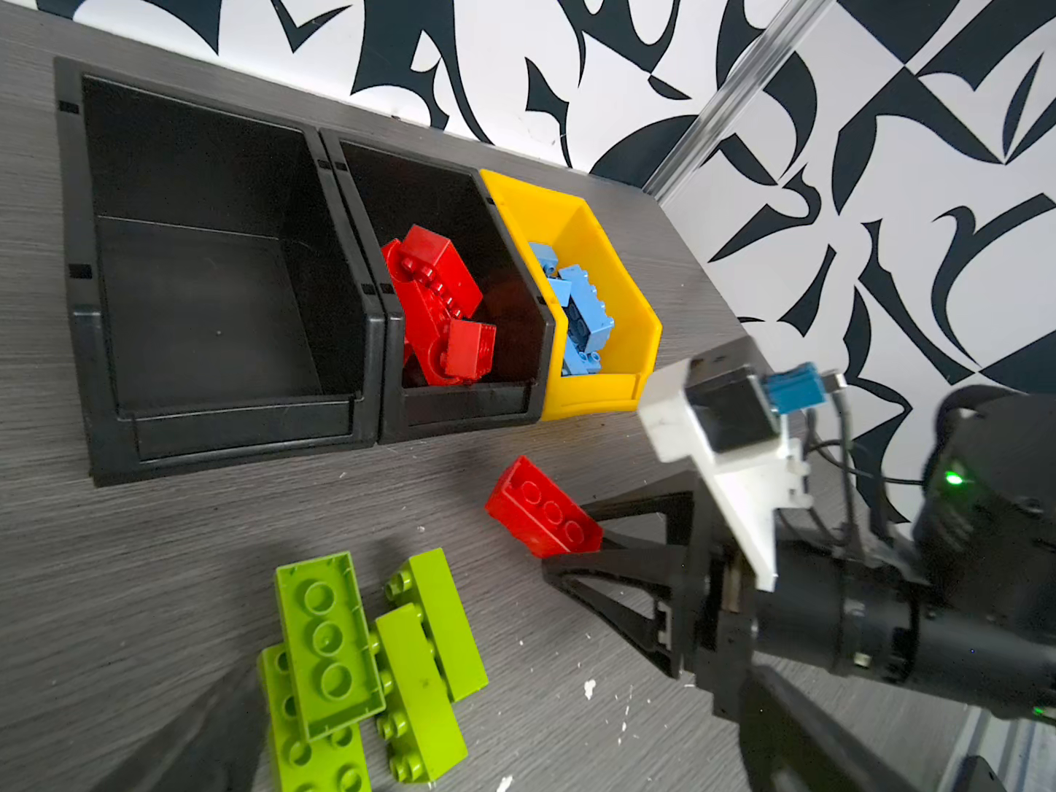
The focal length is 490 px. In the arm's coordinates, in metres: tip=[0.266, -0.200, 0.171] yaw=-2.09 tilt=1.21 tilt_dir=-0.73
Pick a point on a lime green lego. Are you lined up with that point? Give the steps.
Lime green lego: at (339, 694)
Going straight down, the gripper lands at: (316, 778)
Error right in the picture ≈ 0.002 m
Error up in the picture ≈ 0.025 m
Picture right, in the arm's axes = (cos(yaw), sin(yaw)) = (cos(-2.09), sin(-2.09)) = (-0.496, -0.868)
Picture up, in the arm's axes = (-sin(yaw), cos(yaw)) = (0.868, -0.496)
Move = error right × picture right + error up × picture up = 0.002 × (-0.496, -0.868) + 0.025 × (0.868, -0.496) = (0.021, -0.014) m
New position = tip + move = (0.266, -0.200) + (0.021, -0.014) = (0.287, -0.214) m
Length of the move = √(0.021² + (-0.014)²) = 0.025 m
Lined up (within 0.02 m)? 0.025 ≥ 0.02, so no
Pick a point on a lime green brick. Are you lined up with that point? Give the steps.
Lime green brick: at (416, 724)
Going straight down, the gripper lands at: (316, 778)
Error right in the picture ≈ 0.035 m
Error up in the picture ≈ 0.018 m
Picture right, in the arm's axes = (cos(yaw), sin(yaw)) = (cos(-2.09), sin(-2.09)) = (-0.496, -0.868)
Picture up, in the arm's axes = (-sin(yaw), cos(yaw)) = (0.868, -0.496)
Move = error right × picture right + error up × picture up = 0.035 × (-0.496, -0.868) + 0.018 × (0.868, -0.496) = (-0.002, -0.039) m
New position = tip + move = (0.266, -0.200) + (-0.002, -0.039) = (0.264, -0.239) m
Length of the move = √((-0.002)² + (-0.039)²) = 0.039 m
Lined up (within 0.02 m)? 0.039 ≥ 0.02, so no
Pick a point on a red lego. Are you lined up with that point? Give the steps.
Red lego: at (529, 502)
Going straight down, the gripper lands at: (316, 778)
Error right in the picture ≈ 0.079 m
Error up in the picture ≈ 0.114 m
Picture right, in the arm's axes = (cos(yaw), sin(yaw)) = (cos(-2.09), sin(-2.09)) = (-0.496, -0.868)
Picture up, in the arm's axes = (-sin(yaw), cos(yaw)) = (0.868, -0.496)
Move = error right × picture right + error up × picture up = 0.079 × (-0.496, -0.868) + 0.114 × (0.868, -0.496) = (0.060, -0.125) m
New position = tip + move = (0.266, -0.200) + (0.060, -0.125) = (0.326, -0.325) m
Length of the move = √(0.060² + (-0.125)²) = 0.139 m
Lined up (within 0.02 m)? 0.139 ≥ 0.02, so no
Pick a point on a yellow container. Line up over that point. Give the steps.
Yellow container: at (548, 216)
Going straight down, the gripper lands at: (316, 778)
Error right in the picture ≈ 0.107 m
Error up in the picture ≈ 0.385 m
Picture right, in the arm's axes = (cos(yaw), sin(yaw)) = (cos(-2.09), sin(-2.09)) = (-0.496, -0.868)
Picture up, in the arm's axes = (-sin(yaw), cos(yaw)) = (0.868, -0.496)
Move = error right × picture right + error up × picture up = 0.107 × (-0.496, -0.868) + 0.385 × (0.868, -0.496) = (0.281, -0.284) m
New position = tip + move = (0.266, -0.200) + (0.281, -0.284) = (0.547, -0.484) m
Length of the move = √(0.281² + (-0.284)²) = 0.400 m
Lined up before moving (within 0.02 m)? 0.400 ≥ 0.02, so no
